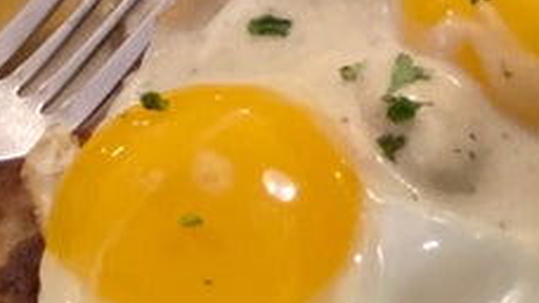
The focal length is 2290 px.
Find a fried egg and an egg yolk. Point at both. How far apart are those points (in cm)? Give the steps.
Fried egg: pixel (497, 164), depth ≈ 34.3 cm
Egg yolk: pixel (206, 209), depth ≈ 32.7 cm
Offset across the image ≈ 4.3 cm
Depth offset = 34.3 - 32.7 = 1.6 cm
Straight-line distance = √(offset across the image² + depth offset²) = √(4.3² + 1.6²) = 4.6 cm
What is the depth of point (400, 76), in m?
0.34
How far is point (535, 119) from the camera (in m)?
0.34
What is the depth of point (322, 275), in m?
0.33
